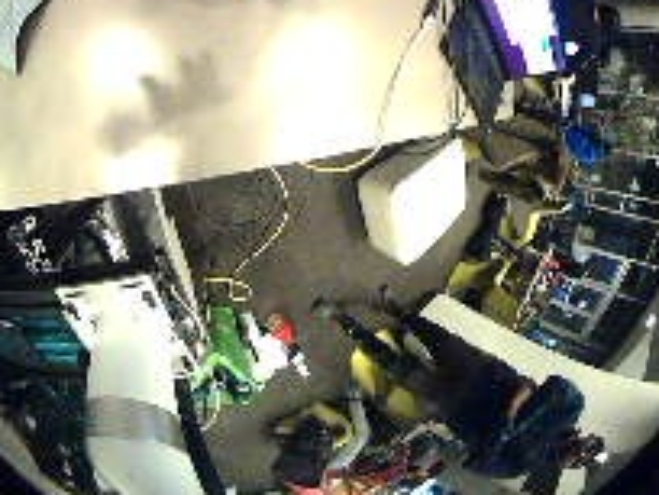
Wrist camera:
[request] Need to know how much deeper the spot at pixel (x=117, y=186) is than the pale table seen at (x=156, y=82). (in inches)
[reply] 1.5
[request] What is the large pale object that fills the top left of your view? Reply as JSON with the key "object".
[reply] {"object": "table"}
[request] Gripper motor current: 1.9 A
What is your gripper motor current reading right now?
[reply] 1.9 A
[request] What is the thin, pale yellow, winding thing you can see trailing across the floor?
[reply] A cable
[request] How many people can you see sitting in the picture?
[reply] I can see one person sitting.
